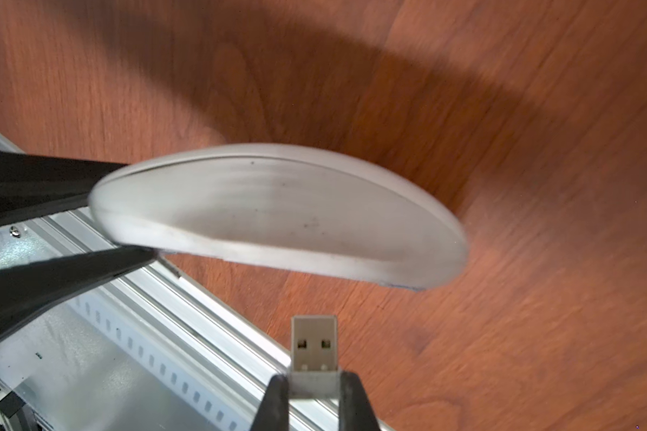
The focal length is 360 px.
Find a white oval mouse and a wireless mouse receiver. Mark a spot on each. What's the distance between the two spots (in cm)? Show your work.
White oval mouse: pixel (282, 213), depth ≈ 8.6 cm
Wireless mouse receiver: pixel (313, 343), depth ≈ 9.8 cm
Difference in the image plane ≈ 3.4 cm
Depth difference = 9.8 - 8.6 = 1.2 cm
Straight-line distance = √(difference in the image plane² + depth difference²) = √(3.4² + 1.2²) = 3.6 cm
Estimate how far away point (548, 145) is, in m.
0.104
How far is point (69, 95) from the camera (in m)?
0.189
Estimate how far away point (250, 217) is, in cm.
8.6
